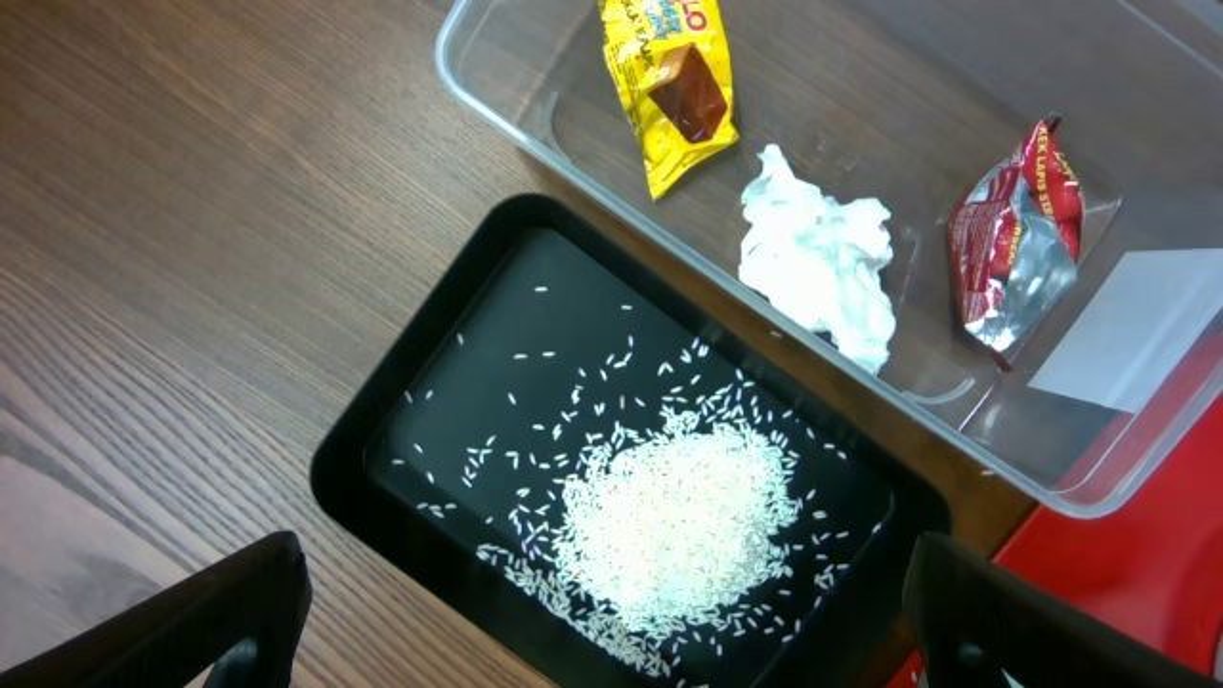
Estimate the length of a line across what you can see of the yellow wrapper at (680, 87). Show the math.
Physical size ≈ 5.3 cm
Opposite edges: (621, 101), (731, 76)
Size in the image = √((731 − 621)² + (101 − 76)²) = 113 px
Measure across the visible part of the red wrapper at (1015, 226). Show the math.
Physical size ≈ 6.2 cm
Opposite edges: (976, 187), (1072, 283)
Size in the image = √((1072 − 976)² + (283 − 187)²) = 136 px
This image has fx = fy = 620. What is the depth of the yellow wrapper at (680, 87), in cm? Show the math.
Distance from the camera = focal length × physical size / size in the image = 620 × 5.3 / 113 = 29.1 cm
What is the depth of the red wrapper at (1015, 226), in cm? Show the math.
Distance from the camera = focal length × physical size / size in the image = 620 × 6.2 / 136 = 28.3 cm
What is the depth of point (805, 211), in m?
0.30
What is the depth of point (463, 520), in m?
0.34
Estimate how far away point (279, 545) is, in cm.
8.8
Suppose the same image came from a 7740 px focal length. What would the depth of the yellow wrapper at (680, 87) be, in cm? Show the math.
Distance from the camera = focal length × physical size / size in the image = 7740 × 5.3 / 113 = 363.0 cm
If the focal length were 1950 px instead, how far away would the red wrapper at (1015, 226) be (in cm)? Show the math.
Distance from the camera = focal length × physical size / size in the image = 1950 × 6.2 / 136 = 88.9 cm
